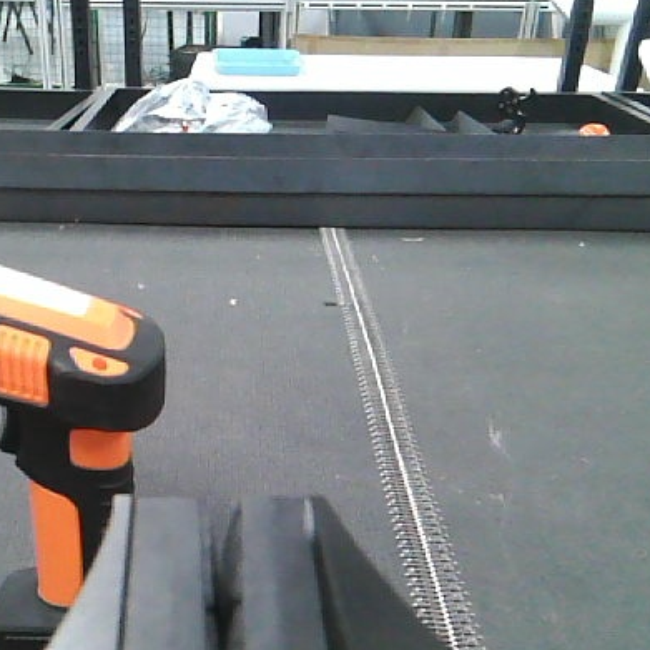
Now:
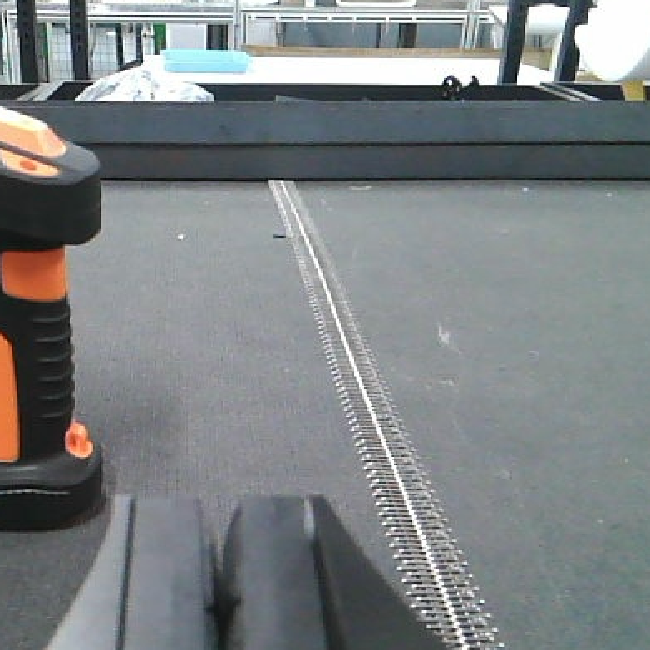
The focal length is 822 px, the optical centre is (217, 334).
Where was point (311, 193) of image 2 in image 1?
[363, 246]
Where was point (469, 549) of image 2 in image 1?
out of view
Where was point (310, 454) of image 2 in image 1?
hidden
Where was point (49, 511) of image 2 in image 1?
out of view
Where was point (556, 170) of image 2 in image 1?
[614, 222]
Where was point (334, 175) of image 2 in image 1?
[387, 224]
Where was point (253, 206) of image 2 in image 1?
[305, 263]
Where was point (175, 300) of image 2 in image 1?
[227, 382]
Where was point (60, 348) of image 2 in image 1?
hidden
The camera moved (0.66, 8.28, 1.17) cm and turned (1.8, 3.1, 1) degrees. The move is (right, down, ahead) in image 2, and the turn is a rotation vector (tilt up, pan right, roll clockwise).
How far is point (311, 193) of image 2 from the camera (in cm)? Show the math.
Same point in image 1: (363, 246)
Lens distortion: small
With the camera's turn undone = (363, 246) rotated by (-1.8, -3.1, -1) degrees = (316, 271)
Parallax in y = 271 − 193 = 78 px
Pixels from centre = 271 − 334 = -63 px
Depth = (focal length × move down − pixels from centre × move ahead) / parallax = (822 × 8.28 − (-63) × 1.17) / 78 = (6806.16 − (-73.71)) / 78 = 6879.87 / 78 = 88.2 cm
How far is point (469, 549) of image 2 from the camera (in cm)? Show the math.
Same point in image 1: out of view, so can't triangulate
Depth by eye ≈ 35.2 cm
